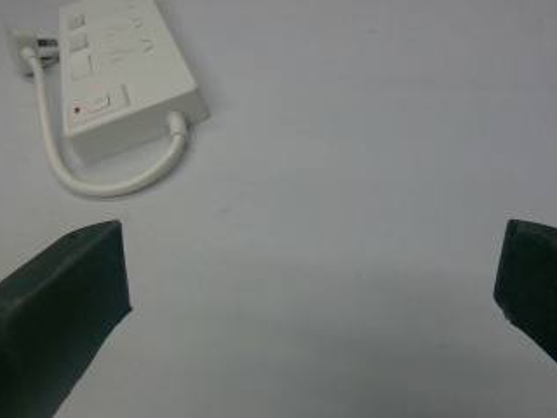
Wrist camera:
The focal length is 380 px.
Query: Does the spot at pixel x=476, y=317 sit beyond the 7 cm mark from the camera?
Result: Yes
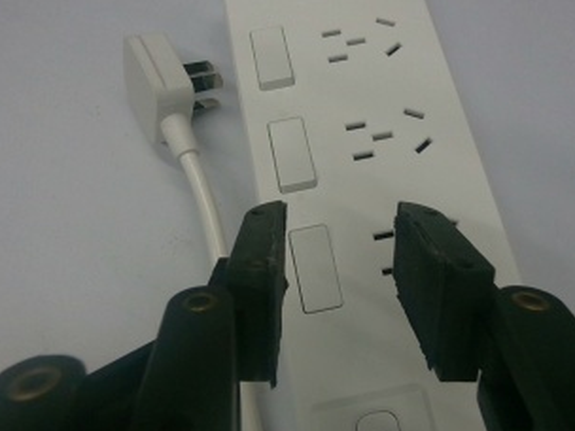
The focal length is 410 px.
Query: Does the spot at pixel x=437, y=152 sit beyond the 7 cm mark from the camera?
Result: Yes
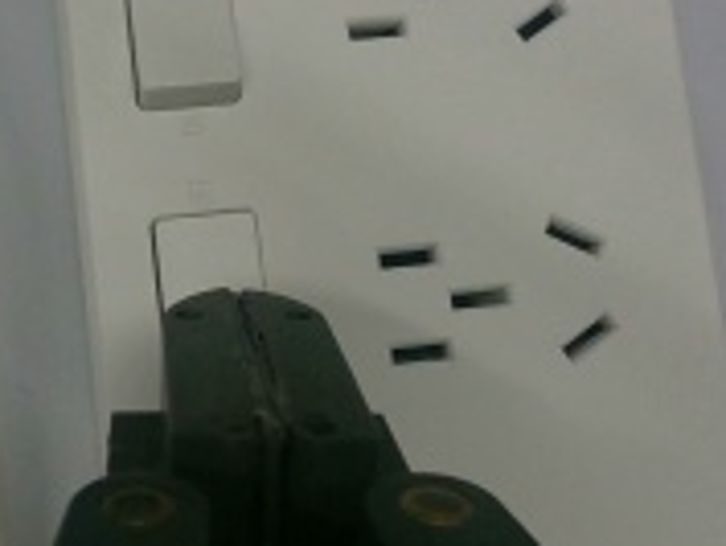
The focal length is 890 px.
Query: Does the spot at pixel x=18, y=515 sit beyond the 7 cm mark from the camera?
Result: Yes
